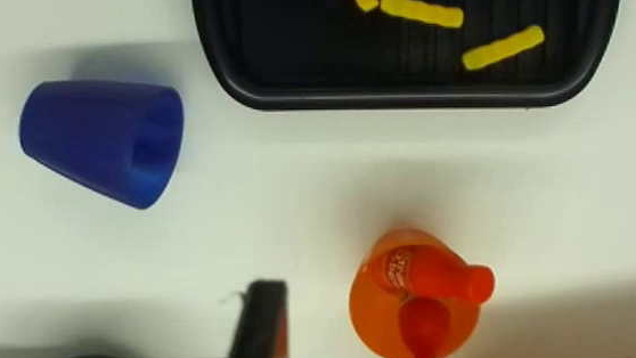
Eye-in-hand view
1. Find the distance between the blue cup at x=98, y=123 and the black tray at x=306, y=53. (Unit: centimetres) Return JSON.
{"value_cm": 13.6}
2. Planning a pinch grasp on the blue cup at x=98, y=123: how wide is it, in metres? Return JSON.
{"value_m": 0.065}
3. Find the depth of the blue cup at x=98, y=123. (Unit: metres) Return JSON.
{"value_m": 0.486}
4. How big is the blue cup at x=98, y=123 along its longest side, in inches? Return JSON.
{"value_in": 3.8}
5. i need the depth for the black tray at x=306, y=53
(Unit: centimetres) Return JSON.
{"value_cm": 53.1}
